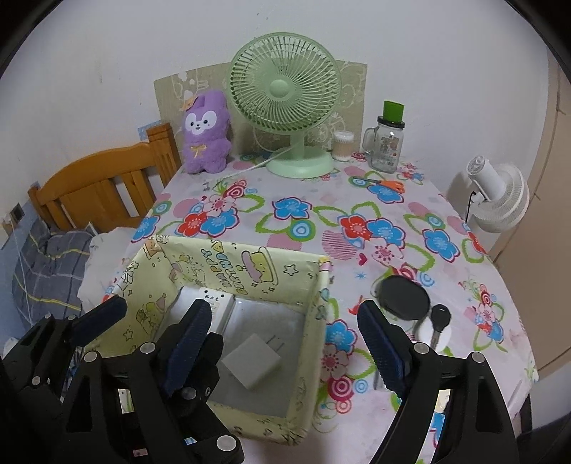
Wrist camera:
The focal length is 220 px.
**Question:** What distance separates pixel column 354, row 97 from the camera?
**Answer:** 49.0 centimeters or so.

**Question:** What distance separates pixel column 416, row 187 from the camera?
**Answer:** 46.0 centimeters or so.

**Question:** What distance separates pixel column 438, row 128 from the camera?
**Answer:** 52.2 centimeters or so.

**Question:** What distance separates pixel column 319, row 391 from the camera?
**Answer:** 18.8 centimeters or so.

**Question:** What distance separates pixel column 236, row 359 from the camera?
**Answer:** 18.3 centimeters or so.

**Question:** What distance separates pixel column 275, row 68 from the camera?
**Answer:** 29.1 centimeters or so.

